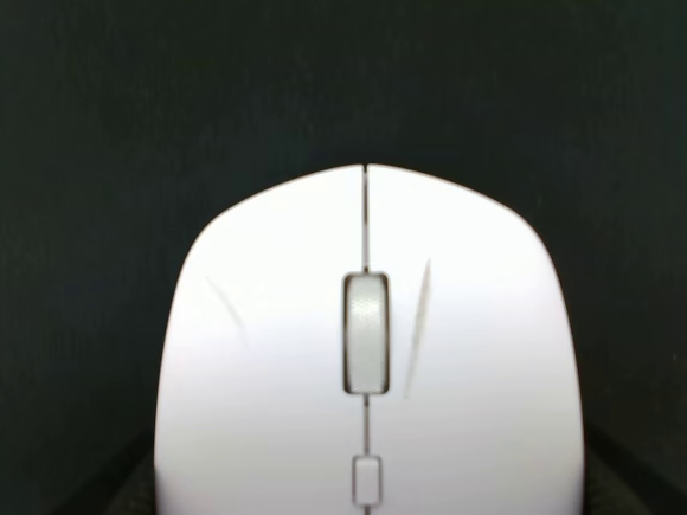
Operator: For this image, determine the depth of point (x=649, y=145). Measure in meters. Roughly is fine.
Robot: 0.11
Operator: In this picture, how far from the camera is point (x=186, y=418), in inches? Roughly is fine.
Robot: 4
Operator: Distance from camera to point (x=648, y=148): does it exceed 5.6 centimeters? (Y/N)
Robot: Y.
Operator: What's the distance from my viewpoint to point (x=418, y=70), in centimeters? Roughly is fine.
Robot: 11
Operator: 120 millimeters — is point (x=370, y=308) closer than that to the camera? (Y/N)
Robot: Y.
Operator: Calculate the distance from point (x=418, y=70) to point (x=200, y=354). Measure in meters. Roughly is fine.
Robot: 0.05
